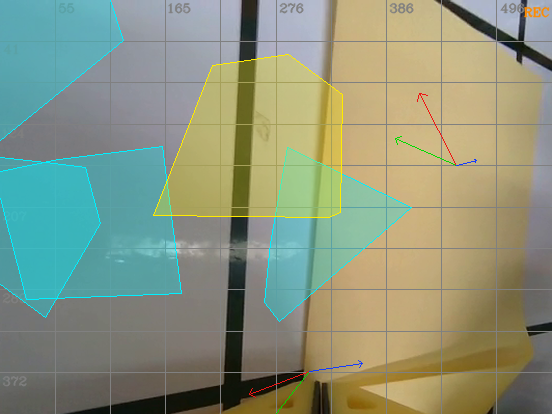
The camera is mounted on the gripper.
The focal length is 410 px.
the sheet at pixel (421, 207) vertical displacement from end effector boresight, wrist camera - Up 3.2 centimeters
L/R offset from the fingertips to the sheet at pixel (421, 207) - Right 2.8 centimeters
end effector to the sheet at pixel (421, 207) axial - 4.1 centimeters
